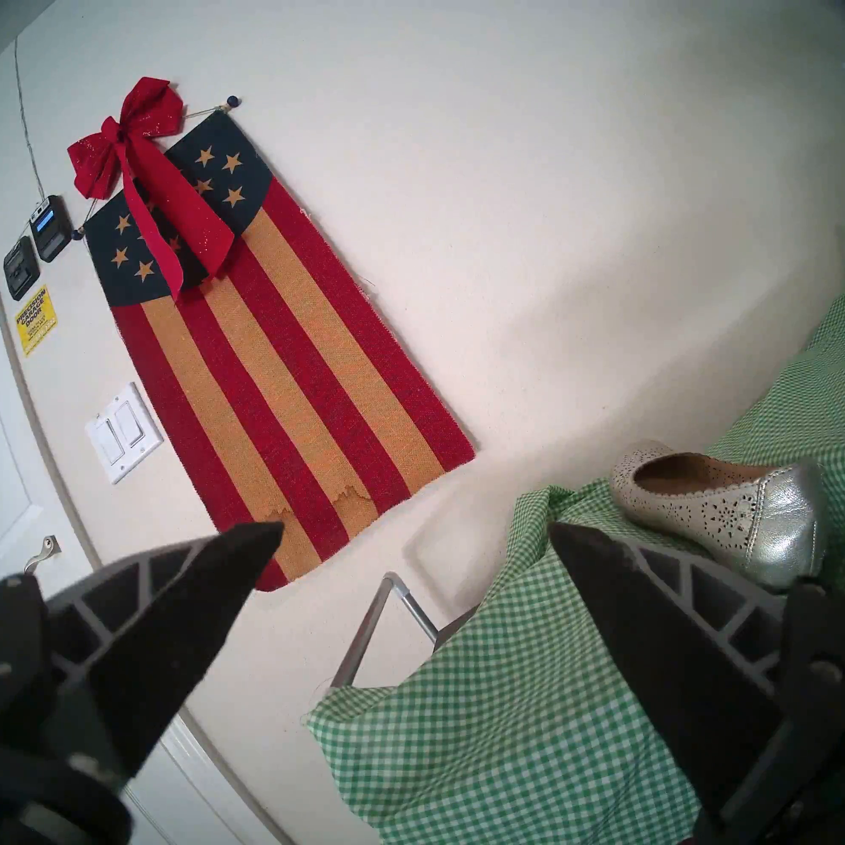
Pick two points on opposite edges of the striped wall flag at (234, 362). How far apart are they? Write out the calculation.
True size ≈ 33.6 cm
Edges: (158, 417), (351, 279)
Apparent size = √((351 - 158)² + (417 - 279)²) = 237 px
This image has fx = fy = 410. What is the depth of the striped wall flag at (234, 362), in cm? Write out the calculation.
Depth = focal length · true size / apparent size = 410 · 33.6 / 237 = 58.1 cm
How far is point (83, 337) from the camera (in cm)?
61.8
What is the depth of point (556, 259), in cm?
52.8
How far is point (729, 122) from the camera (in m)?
0.511
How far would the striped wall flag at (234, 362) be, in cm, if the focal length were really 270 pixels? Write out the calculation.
Depth = focal length · true size / apparent size = 270 · 33.6 / 237 = 38.3 cm
